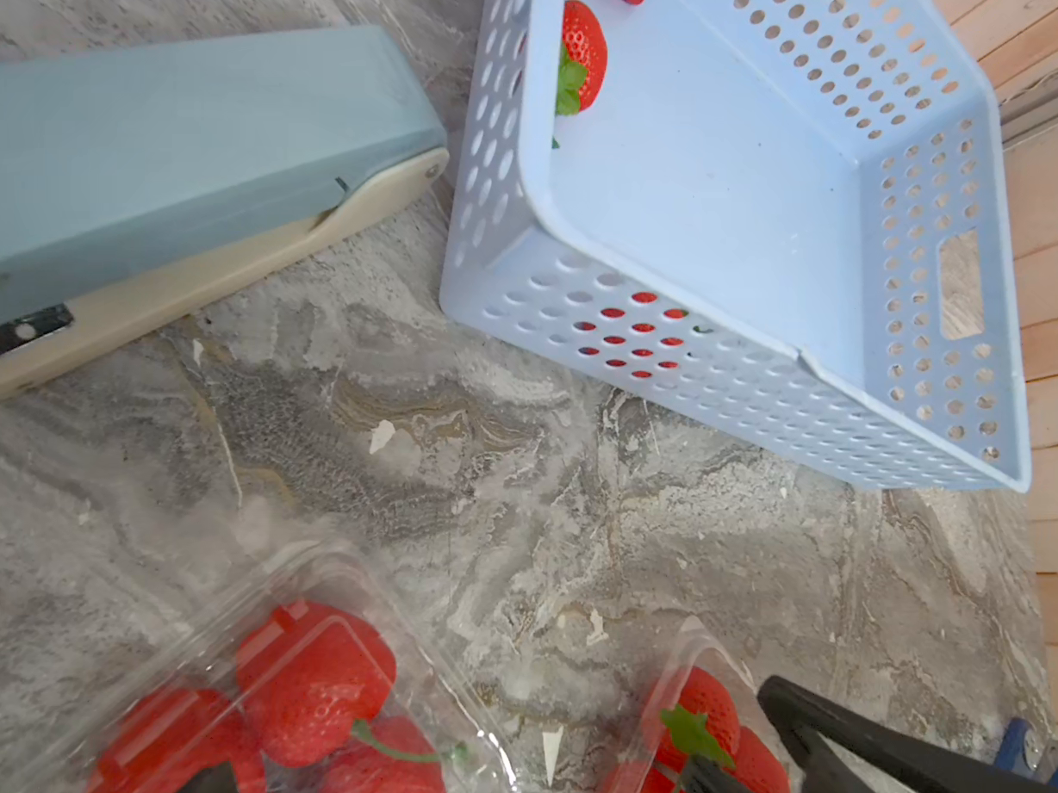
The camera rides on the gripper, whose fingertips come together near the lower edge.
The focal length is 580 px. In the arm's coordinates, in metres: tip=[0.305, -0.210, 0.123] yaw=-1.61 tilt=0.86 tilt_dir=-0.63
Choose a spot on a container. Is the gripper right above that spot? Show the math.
Container: pixel (751, 252)
Going straight down, the gripper lands at: (367, 707)
Offset right in the picture ≈ 0.224 m
Offset up in the picture ≈ 0.207 m
Picture right, in the arm's axes = (cos(yaw), sin(yaw)) = (cos(-1.61), sin(-1.61)) = (-0.039, -0.999)
Picture up, in the arm's axes = (-sin(yaw), cos(yaw)) = (0.999, -0.039)
Move = offset right × picture right + offset up × picture up = 0.224 × (-0.039, -0.999) + 0.207 × (0.999, -0.039) = (0.198, -0.232) m
New position = tip + move = (0.305, -0.210) + (0.198, -0.232) = (0.503, -0.442) m
Length of the move = √(0.198² + (-0.232)²) = 0.305 m
Lined up (within 0.02 m)? 0.305 ≥ 0.02, so no
